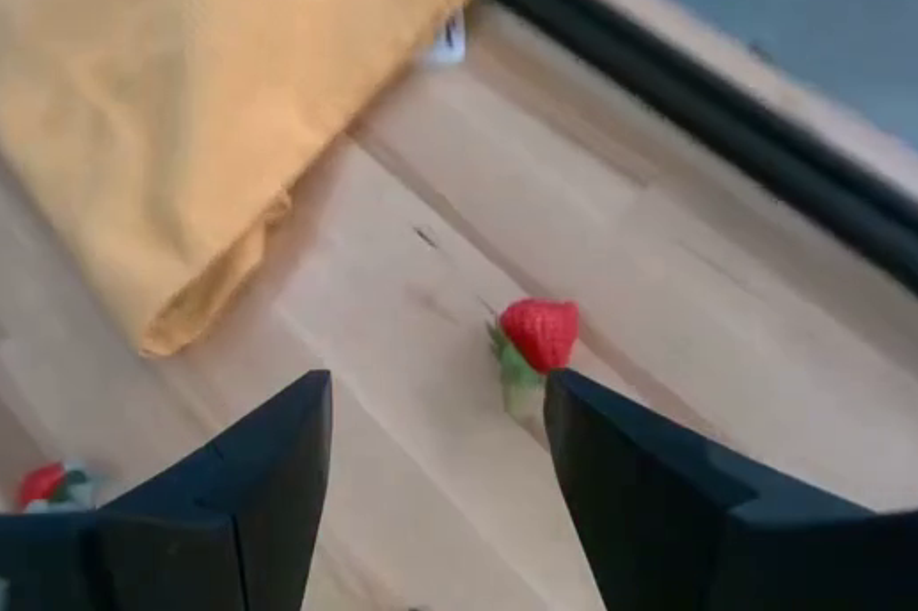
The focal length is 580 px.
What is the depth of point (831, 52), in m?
0.232
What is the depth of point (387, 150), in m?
0.280
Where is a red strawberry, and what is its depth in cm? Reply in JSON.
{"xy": [540, 320], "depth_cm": 22.6}
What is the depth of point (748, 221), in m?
0.235
